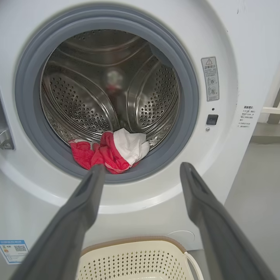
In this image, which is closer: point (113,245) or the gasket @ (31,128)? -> The gasket @ (31,128).
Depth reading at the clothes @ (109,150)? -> 19.0 inches.
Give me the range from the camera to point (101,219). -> 18.0 inches.
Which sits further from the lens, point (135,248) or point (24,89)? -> Point (135,248).
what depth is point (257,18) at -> 11.0 inches.
